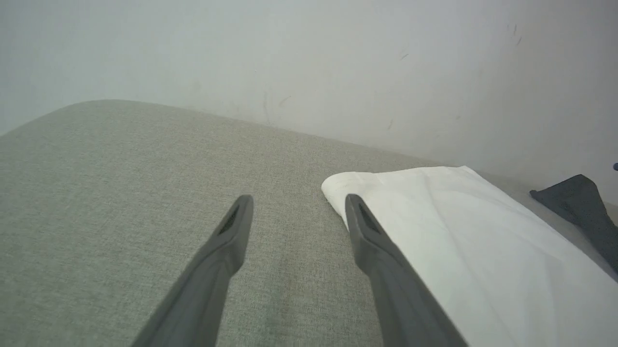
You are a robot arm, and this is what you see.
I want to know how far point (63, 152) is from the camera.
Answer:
Approximately 9.2 in.
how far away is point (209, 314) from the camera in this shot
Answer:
Approximately 2.4 in.
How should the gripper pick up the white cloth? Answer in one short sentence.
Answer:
Pinch a raised fold or edge of the cloth gently and lift it slowly.
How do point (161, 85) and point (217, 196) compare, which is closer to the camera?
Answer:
Point (217, 196).
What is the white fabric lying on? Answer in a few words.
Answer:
A grey textured surface
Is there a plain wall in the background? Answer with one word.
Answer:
Yes
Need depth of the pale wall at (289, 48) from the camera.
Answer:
Approximately 16.7 in.
